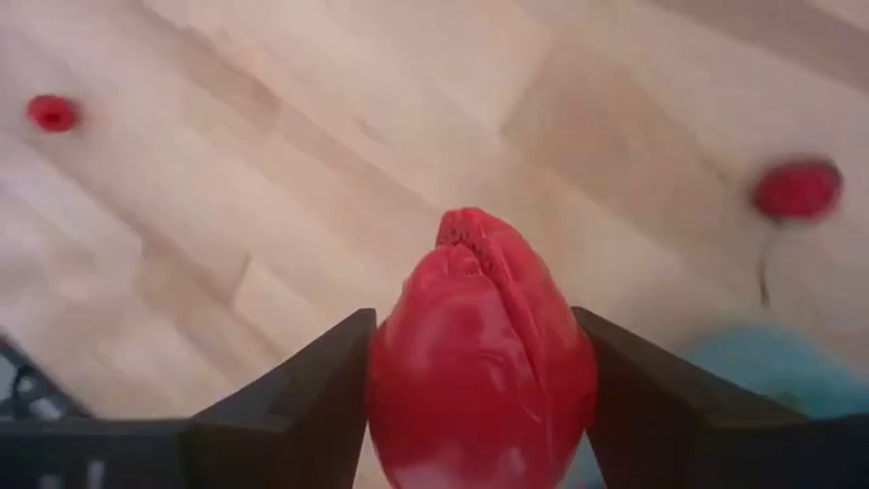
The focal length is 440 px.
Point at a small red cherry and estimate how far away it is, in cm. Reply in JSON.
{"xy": [52, 113], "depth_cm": 27.2}
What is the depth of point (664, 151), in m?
0.17
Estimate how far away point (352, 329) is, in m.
0.09
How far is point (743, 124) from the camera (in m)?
0.16
